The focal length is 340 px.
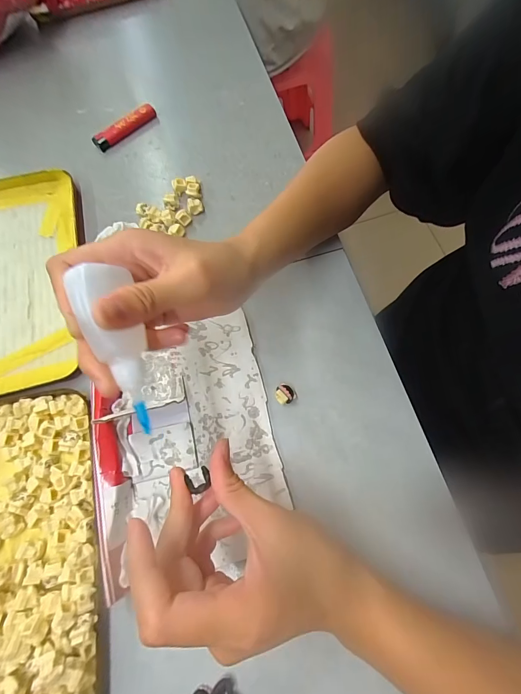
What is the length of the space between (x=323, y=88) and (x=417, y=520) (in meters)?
1.182

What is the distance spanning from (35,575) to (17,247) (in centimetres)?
29.2

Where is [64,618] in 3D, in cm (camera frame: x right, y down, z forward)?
(-12.5, 17.4, 22.8)

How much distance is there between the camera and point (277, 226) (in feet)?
0.802

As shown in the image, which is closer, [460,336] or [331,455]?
[331,455]

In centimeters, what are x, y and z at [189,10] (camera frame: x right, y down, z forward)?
(-11.5, -54.4, 53.3)

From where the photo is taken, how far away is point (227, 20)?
54.4 cm

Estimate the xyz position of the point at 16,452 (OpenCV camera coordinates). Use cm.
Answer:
(-19.4, 8.3, 27.9)

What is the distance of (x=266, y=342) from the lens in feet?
0.995

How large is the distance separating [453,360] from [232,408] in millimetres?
316

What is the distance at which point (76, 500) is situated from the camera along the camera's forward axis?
0.264 meters

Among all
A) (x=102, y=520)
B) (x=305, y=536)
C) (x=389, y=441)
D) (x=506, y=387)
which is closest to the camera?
(x=305, y=536)

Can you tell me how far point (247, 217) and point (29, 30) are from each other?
1.417 feet

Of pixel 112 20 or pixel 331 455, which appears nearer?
pixel 331 455

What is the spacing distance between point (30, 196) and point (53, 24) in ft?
0.980

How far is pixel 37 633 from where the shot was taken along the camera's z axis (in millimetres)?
229

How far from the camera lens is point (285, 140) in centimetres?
37.2

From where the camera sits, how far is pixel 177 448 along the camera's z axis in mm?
277

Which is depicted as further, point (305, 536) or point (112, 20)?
point (112, 20)

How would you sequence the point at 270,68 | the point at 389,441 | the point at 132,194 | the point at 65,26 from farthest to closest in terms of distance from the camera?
the point at 270,68
the point at 65,26
the point at 132,194
the point at 389,441

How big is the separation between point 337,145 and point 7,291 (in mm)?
339

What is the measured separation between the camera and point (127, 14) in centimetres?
46.5

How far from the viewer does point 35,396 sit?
29.0 cm
